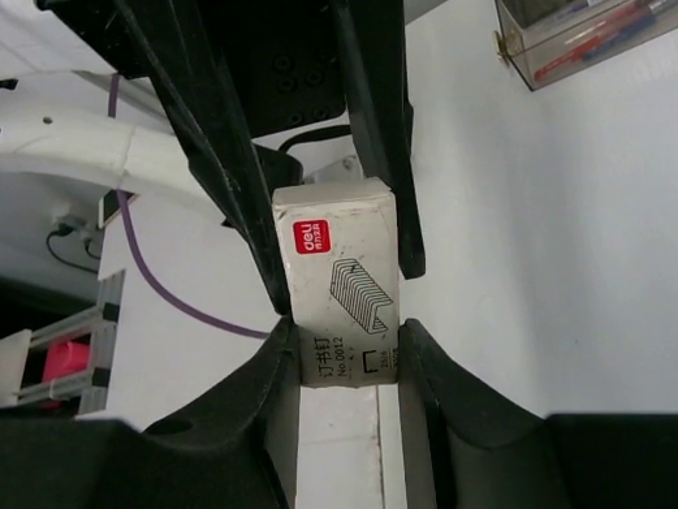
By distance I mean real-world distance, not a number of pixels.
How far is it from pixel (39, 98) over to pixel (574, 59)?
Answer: 470 millimeters
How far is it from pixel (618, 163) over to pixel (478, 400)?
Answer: 416 millimeters
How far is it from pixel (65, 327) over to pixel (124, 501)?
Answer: 1014 millimeters
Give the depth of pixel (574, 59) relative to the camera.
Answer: 475 millimeters
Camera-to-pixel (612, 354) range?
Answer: 384 millimeters
